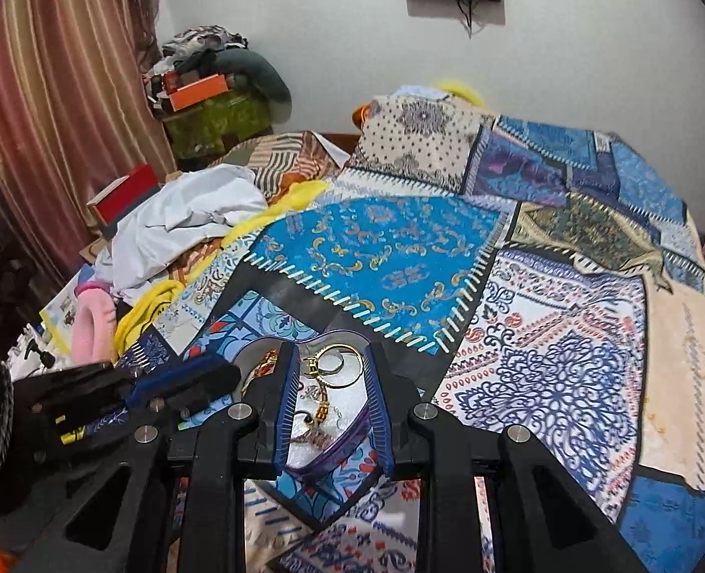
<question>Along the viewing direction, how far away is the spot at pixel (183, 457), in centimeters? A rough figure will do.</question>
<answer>Estimated at 6 centimeters.</answer>
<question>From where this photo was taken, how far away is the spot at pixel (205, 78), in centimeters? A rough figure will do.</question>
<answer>The depth is 106 centimeters.</answer>
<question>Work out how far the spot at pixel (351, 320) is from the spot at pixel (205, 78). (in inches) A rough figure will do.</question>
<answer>It's about 56 inches.</answer>
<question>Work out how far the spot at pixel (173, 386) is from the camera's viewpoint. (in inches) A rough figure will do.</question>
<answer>Roughly 5 inches.</answer>
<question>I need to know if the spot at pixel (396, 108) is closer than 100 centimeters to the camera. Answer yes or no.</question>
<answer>Yes.</answer>
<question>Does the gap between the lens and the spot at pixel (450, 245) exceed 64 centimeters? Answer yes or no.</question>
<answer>No.</answer>
